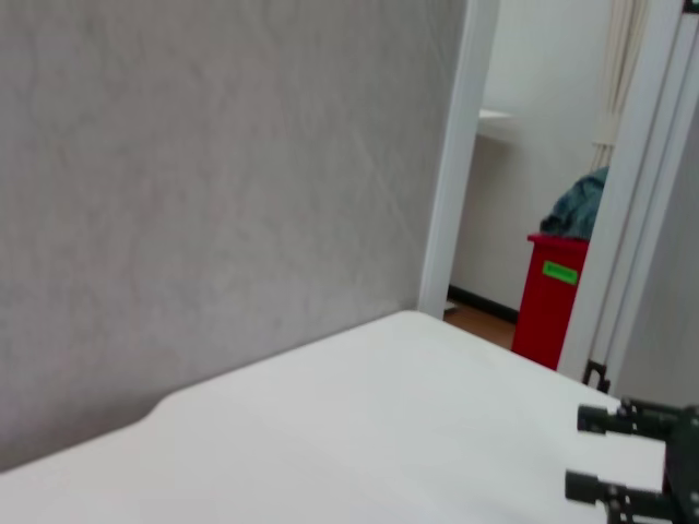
Q: What's the as-the-crow-flies distance from the spot at column 383, row 455 to the red bin at column 551, row 295?
a) 267 mm
b) 122 mm
c) 585 mm
d) 1283 mm
A: d
Q: checking depth order, the spot at column 188, row 442 or the spot at column 488, row 225 nearer the camera?
a) the spot at column 488, row 225
b) the spot at column 188, row 442
A: b
Q: From this vantage point, how far off is the red bin at column 551, row 295?
a) 3224 mm
b) 1784 mm
A: b
Q: Tell me the distance from the camera to the spot at column 383, row 455.
a) 1306 mm
b) 614 mm
A: b
Q: Find the distance between the spot at column 226, row 500 and the camera.
a) 536 mm
b) 333 mm
A: a
Q: Determine the distance from the spot at column 188, row 442 to the spot at column 193, row 372.
a) 53 mm
b) 103 mm
c) 27 mm
d) 14 mm
A: b
